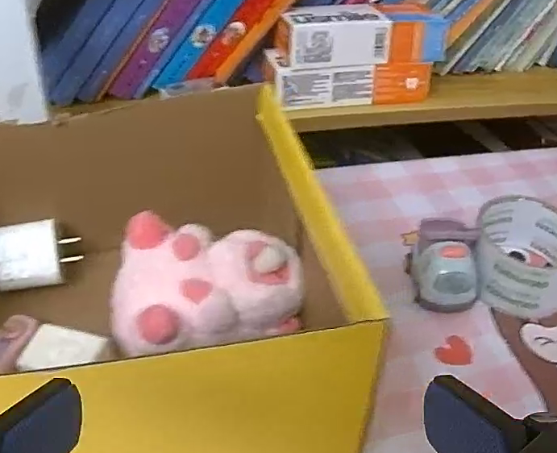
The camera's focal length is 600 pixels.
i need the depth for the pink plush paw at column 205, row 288 30.6 cm
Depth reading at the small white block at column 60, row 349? 28.4 cm
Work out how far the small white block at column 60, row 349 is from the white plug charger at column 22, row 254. 11.6 cm
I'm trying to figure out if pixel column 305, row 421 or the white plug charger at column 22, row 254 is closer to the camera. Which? Pixel column 305, row 421
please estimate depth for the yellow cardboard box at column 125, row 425 22.1 cm
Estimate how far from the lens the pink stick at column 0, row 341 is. 33.3 cm
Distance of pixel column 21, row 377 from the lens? 19.3 cm
